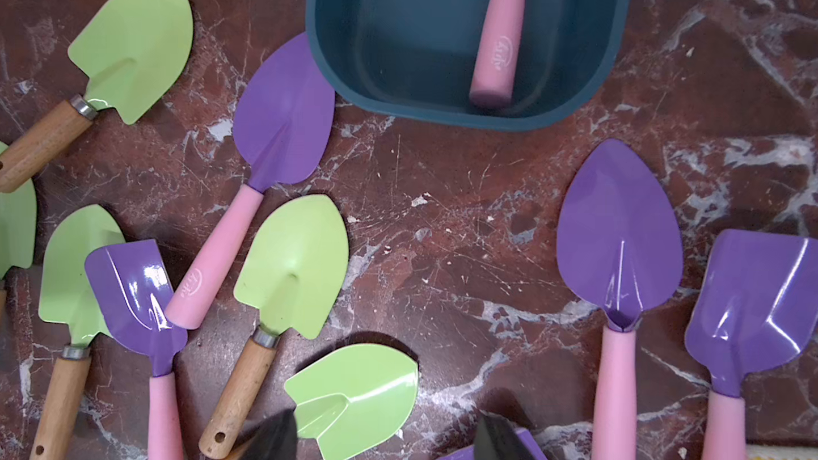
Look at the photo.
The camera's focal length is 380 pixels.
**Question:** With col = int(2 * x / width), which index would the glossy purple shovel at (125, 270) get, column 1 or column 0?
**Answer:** column 0

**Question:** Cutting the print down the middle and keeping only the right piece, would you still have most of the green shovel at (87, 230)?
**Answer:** no

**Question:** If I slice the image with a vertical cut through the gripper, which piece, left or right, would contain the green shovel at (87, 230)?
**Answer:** left

